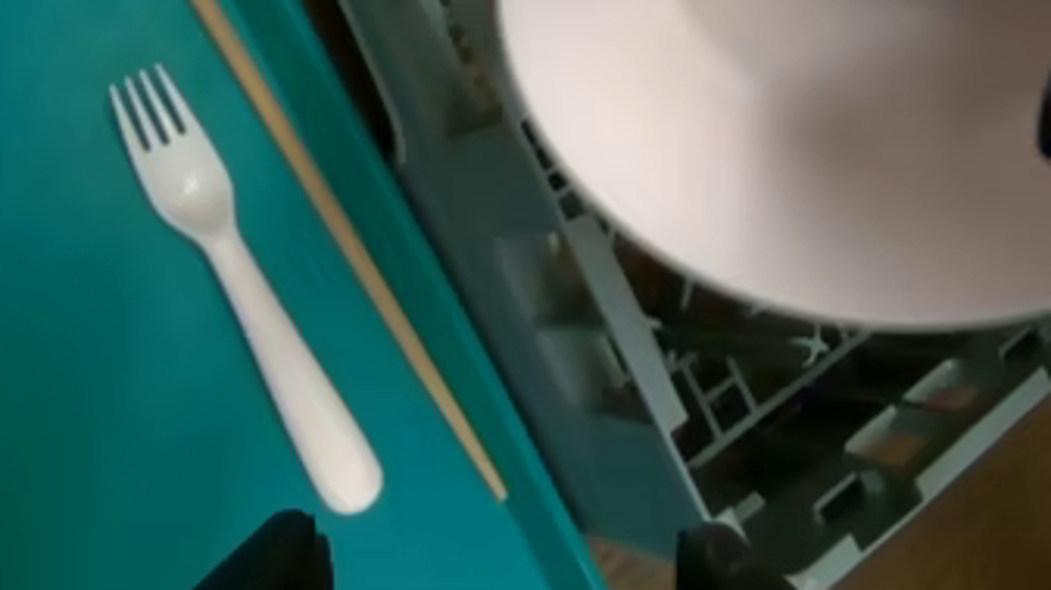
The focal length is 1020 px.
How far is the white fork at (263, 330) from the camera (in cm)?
33.3
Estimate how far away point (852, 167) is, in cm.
20.4
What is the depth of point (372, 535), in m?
0.345
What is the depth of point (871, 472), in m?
0.328
